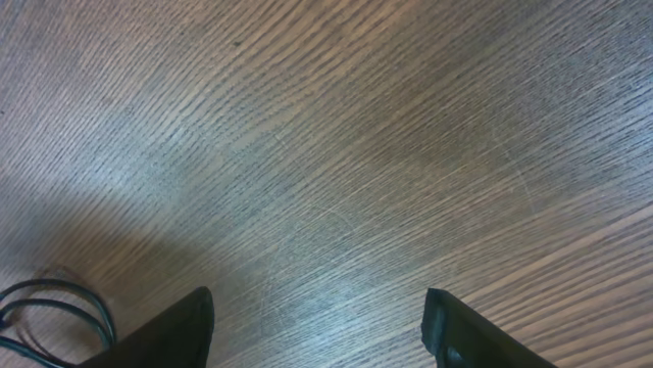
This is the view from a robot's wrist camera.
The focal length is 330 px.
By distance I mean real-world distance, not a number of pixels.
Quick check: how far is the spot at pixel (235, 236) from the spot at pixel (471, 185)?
11.6 cm
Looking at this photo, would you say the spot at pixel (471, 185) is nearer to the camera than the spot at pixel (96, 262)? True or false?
True
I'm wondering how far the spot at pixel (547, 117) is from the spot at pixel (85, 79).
20.0 cm
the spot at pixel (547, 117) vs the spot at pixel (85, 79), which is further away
The spot at pixel (85, 79)
